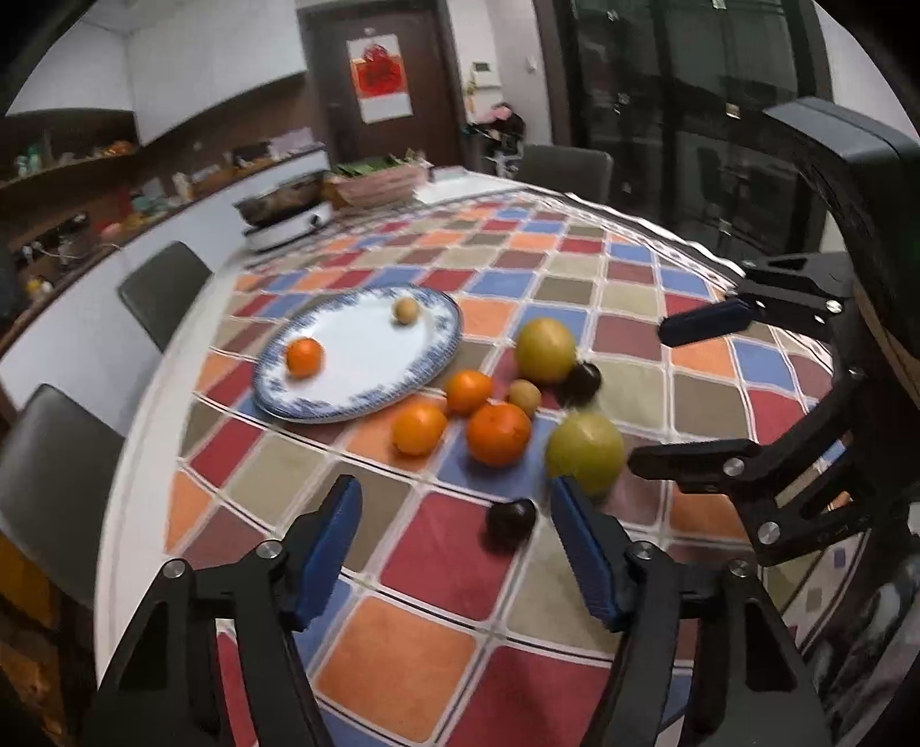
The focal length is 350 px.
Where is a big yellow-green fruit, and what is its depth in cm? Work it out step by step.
Pixel: (544, 354)
Edge pixels: (545, 318), (545, 384)
Size in pixels = 384 - 318 = 66 px
Actual size ≈ 5.0 cm
Distance from the camera = focal length · actual size / size in pixels = 350 · 5.0 / 66 = 26.5 cm
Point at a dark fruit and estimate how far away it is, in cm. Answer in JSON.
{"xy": [509, 522], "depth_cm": 17.4}
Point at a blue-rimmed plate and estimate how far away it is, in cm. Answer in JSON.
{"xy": [375, 361], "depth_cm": 32.3}
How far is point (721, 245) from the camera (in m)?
1.06
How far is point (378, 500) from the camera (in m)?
0.22
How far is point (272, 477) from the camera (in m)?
0.24
